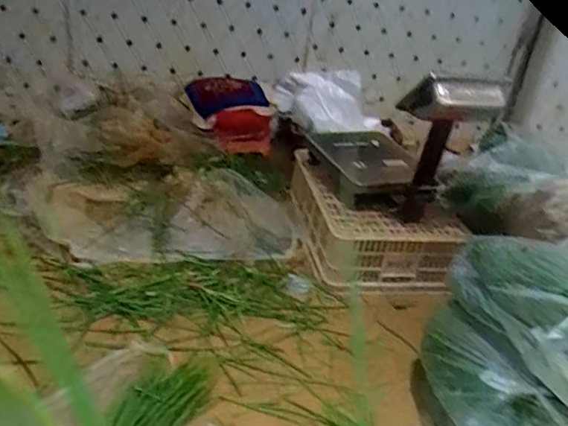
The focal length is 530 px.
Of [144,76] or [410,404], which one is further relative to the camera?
[144,76]

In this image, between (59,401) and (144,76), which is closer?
(59,401)

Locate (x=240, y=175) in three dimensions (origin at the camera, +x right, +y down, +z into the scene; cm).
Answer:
(-14.1, -12.0, 169.4)

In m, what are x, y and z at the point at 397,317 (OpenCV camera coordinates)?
(0.283, 0.261, 1.320)

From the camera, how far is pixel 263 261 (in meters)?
1.419

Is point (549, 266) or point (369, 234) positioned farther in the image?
point (369, 234)

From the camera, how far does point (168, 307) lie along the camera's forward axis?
1.225 meters

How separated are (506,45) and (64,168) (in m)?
1.805

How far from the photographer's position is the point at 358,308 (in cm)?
131.2

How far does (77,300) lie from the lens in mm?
1235

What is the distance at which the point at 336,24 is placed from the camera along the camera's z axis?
2080 millimetres

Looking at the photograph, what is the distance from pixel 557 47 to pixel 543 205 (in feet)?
4.130

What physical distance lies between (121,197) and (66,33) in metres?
0.771

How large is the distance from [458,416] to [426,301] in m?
0.486

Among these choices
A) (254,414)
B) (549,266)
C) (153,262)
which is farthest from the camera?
(153,262)

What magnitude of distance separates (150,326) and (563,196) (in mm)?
939

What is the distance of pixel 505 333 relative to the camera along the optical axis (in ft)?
3.004

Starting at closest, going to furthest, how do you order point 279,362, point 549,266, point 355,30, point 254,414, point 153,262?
point 549,266, point 254,414, point 279,362, point 153,262, point 355,30

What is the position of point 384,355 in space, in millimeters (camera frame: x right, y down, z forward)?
(228, 323, 1198)

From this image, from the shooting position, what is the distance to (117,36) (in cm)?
190.9

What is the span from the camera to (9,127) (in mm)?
2043

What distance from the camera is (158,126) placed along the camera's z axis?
1957 millimetres

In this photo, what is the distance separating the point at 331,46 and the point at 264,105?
1.294ft
